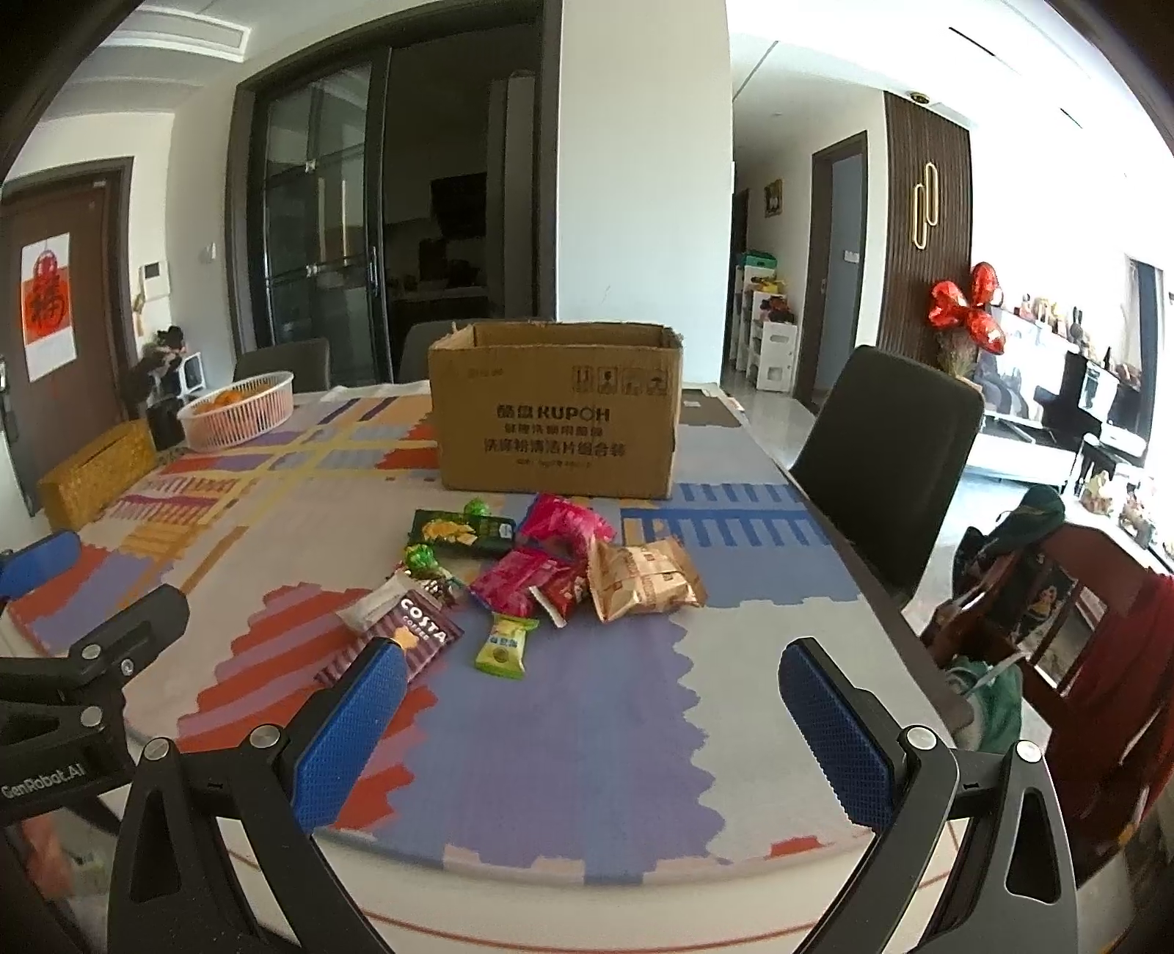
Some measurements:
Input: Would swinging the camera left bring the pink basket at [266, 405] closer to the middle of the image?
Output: yes
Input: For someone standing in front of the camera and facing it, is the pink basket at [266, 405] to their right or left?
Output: right
